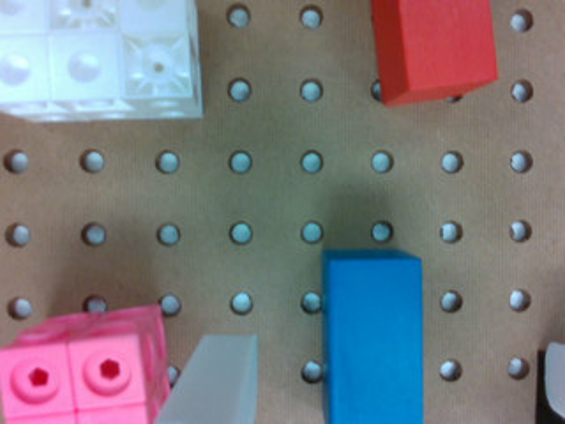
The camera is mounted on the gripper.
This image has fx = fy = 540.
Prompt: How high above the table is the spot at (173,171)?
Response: About 0.0 centimetres.

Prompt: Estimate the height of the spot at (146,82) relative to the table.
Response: About 3.5 centimetres.

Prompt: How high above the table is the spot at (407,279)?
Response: About 3.0 centimetres.

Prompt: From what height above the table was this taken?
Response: About 18.7 centimetres.

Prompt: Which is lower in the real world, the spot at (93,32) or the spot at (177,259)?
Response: The spot at (177,259).

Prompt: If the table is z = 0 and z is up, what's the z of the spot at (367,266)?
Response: About 2.9 centimetres.

